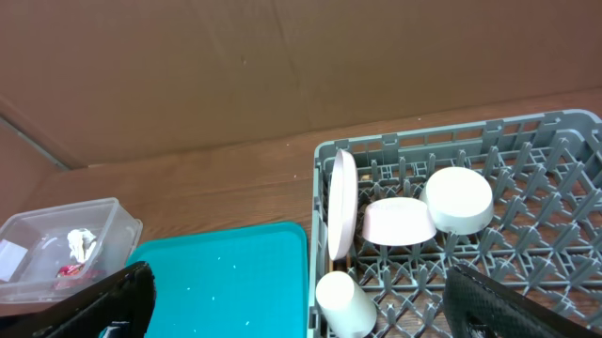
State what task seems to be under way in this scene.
It looks like white dishes or similar pieces are being loaded into or unloaded from a grey pegged rack.
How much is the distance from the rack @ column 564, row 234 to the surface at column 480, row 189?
The rack @ column 564, row 234 and the surface at column 480, row 189 sit about 5.3 inches from each other.
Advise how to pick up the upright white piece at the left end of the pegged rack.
Grip it gently by its two faces and lift it straight up so it clears the pegs.
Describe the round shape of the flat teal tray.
The teal tray isn't round; it looks rectangular with rounded corners.
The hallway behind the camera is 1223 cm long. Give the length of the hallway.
1223 cm
